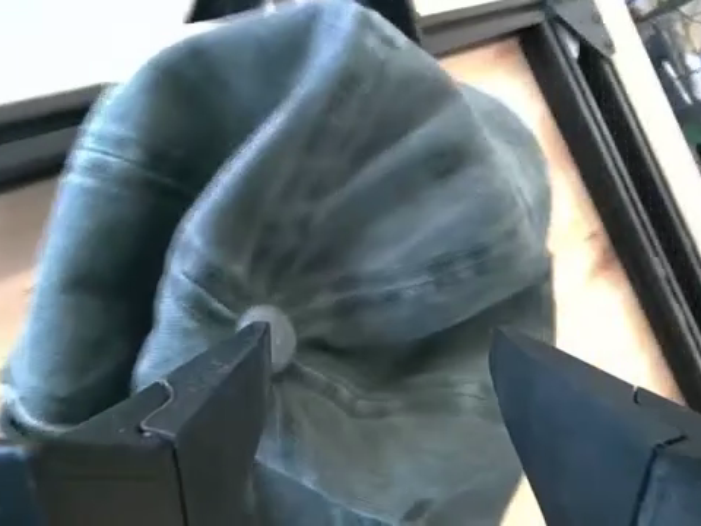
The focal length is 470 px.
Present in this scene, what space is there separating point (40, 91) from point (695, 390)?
0.425 meters

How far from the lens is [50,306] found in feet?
0.380

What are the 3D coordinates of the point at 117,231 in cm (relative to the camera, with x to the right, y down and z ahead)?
(-5.8, -0.8, 11.7)

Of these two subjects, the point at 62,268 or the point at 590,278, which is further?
the point at 590,278

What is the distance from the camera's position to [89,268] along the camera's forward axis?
116 millimetres

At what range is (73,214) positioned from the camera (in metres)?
0.116

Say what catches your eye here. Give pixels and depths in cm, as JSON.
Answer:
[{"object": "top button", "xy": [282, 344], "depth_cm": 11.5}]

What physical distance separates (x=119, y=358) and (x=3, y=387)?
5.0cm

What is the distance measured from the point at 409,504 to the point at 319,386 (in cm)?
3.9

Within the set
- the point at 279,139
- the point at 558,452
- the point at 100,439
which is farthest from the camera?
the point at 279,139

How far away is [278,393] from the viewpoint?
11.5cm

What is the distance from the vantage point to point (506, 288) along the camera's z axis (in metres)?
0.153

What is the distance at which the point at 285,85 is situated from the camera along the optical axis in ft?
0.392

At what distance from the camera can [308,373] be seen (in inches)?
4.84

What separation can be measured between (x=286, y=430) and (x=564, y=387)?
6.7cm

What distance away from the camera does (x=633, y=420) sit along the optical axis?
64mm

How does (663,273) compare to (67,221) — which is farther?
(663,273)

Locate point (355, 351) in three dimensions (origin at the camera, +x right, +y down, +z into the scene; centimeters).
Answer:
(0.1, 2.6, 13.7)
